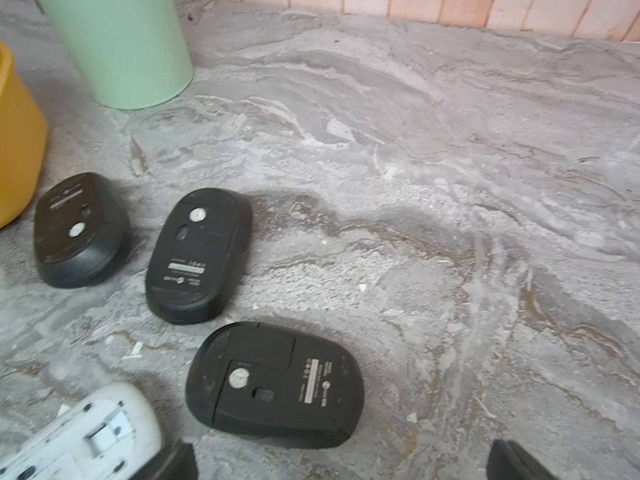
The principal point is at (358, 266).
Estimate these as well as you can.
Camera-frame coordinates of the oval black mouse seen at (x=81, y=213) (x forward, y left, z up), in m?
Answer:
0.238, 0.181, 0.031
